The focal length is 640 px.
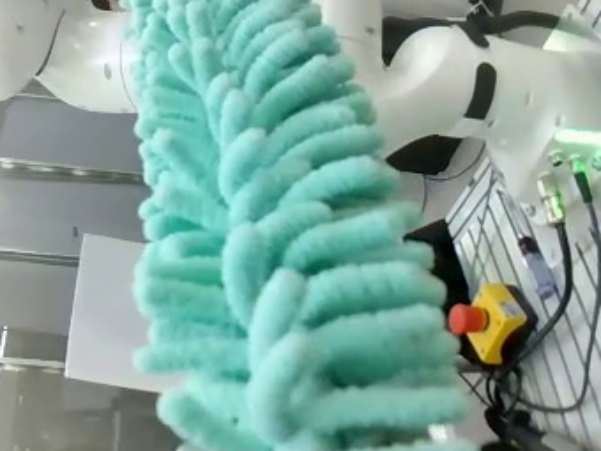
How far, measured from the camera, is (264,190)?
0.393 ft

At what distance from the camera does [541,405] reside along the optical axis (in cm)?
60.0

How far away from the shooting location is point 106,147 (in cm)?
348.2

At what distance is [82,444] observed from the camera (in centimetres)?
271.5

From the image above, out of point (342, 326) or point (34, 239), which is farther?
point (34, 239)

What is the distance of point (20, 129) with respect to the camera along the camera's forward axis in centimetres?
337.8

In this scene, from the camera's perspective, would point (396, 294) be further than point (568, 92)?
No

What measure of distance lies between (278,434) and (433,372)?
0.03 meters

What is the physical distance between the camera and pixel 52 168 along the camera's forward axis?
326.7 cm

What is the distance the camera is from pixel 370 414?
3.81 inches

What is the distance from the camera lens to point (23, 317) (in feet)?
9.56

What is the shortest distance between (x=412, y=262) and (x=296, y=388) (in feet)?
0.10

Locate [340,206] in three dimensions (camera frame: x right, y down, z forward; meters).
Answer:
(0.008, -0.004, 0.120)

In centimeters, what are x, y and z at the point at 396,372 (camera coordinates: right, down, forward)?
(1.6, 2.4, 10.5)

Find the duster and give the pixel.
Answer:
(262, 234)

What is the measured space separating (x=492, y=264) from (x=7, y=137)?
3227mm

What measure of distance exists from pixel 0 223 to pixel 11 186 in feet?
0.76

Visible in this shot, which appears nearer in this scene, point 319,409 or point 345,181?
point 319,409
